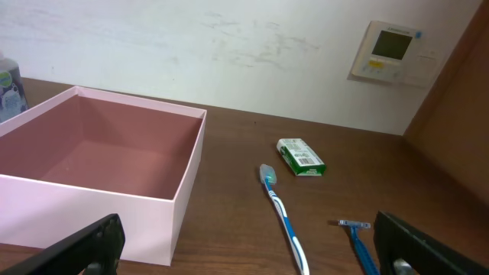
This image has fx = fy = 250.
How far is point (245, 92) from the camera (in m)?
0.613
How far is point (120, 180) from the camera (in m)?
0.336
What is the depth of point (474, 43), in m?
0.567
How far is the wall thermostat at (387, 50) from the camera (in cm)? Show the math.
Physical size ~ 12.5 cm
Edge pixels: (381, 80), (393, 25)
Size in the image = sqrt((393 - 381)**2 + (80 - 25)**2) = 56 px
Depth = focal length * physical size / size in the image = 250 * 12.5 / 56 = 55.8 cm
